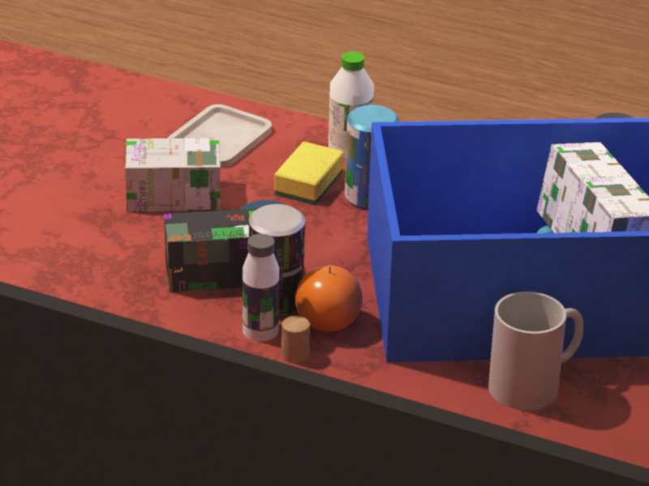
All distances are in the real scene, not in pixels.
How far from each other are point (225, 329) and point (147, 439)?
0.330 metres

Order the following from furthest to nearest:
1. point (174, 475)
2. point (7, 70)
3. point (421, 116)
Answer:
point (421, 116) > point (7, 70) > point (174, 475)

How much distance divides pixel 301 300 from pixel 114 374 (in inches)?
14.41

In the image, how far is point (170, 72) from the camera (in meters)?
4.265

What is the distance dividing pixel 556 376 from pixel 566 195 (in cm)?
25.8

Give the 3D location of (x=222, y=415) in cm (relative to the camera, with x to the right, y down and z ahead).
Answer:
(-10.2, 17.3, 203.1)

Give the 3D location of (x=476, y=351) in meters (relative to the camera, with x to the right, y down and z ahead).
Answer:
(0.176, 0.126, 2.355)

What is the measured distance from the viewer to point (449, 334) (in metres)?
2.338

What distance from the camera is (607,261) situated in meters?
2.295

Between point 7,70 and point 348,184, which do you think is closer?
point 348,184

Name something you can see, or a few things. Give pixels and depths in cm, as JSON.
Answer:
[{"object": "tray", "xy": [229, 130], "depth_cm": 277.6}]

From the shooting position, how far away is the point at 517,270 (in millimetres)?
2294

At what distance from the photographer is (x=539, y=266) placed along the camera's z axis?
2.293 meters

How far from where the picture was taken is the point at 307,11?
14.788 ft

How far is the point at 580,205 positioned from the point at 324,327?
0.336m

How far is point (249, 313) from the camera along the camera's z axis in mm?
2366

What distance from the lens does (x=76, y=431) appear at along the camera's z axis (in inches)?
83.94

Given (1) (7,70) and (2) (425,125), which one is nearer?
(2) (425,125)
